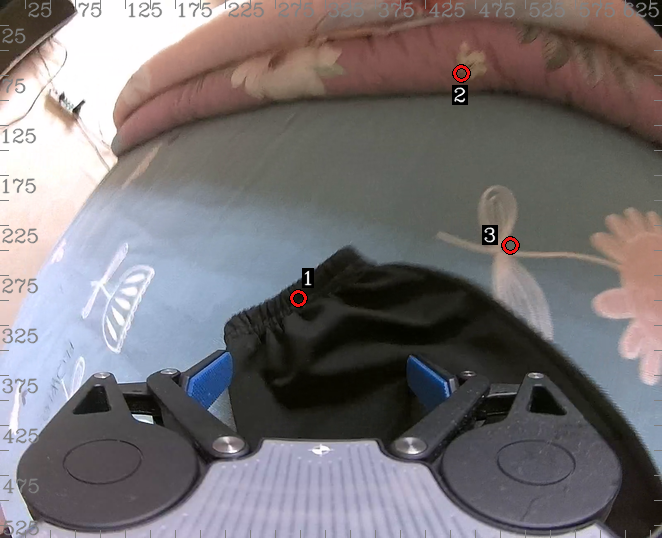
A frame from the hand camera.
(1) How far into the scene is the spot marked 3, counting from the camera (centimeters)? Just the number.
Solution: 17.6
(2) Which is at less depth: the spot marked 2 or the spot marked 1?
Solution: spot marked 1
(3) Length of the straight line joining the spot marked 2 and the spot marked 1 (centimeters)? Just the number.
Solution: 29.3
